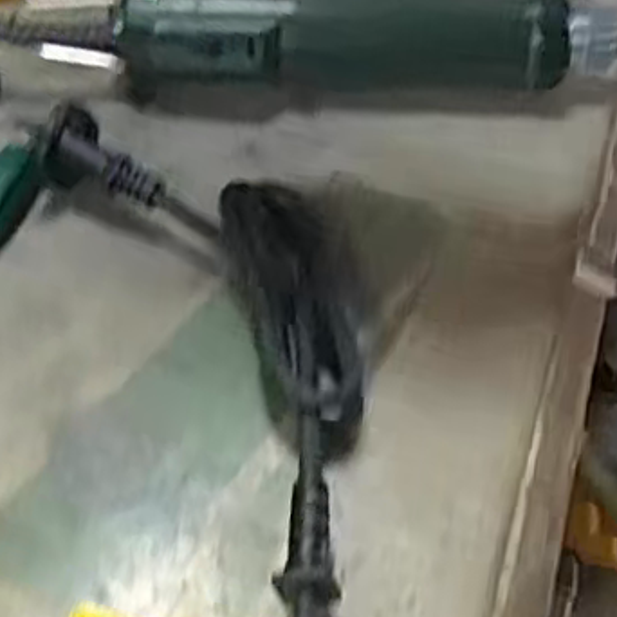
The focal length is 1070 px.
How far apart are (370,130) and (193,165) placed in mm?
75

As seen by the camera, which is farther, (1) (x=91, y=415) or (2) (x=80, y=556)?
(1) (x=91, y=415)

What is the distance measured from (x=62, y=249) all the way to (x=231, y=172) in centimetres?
8.1

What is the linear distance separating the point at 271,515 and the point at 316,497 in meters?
0.024

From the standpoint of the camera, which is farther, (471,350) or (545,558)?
(471,350)

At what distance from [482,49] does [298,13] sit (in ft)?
0.249

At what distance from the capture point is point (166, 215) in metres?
0.394

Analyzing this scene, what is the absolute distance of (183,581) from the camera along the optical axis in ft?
1.010

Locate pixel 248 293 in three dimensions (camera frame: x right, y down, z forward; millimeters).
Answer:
(-21, -5, 372)

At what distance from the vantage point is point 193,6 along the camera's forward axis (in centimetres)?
43.5

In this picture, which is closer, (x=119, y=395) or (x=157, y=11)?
(x=119, y=395)

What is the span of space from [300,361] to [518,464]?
0.080 m

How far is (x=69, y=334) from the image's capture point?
1.215 ft

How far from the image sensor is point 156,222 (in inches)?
15.65

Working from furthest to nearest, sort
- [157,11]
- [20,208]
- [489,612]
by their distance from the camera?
[157,11]
[20,208]
[489,612]

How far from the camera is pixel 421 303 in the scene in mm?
384

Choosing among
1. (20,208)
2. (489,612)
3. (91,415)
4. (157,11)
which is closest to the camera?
(489,612)

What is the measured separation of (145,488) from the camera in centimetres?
33.0

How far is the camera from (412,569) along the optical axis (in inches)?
12.50

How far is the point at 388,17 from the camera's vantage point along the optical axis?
0.439 meters

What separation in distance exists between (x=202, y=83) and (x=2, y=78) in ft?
0.281

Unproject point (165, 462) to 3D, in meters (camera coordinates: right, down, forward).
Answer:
(-0.045, 0.049, 0.335)

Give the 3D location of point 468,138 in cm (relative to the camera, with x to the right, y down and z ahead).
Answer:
(6.8, -7.2, 45.3)
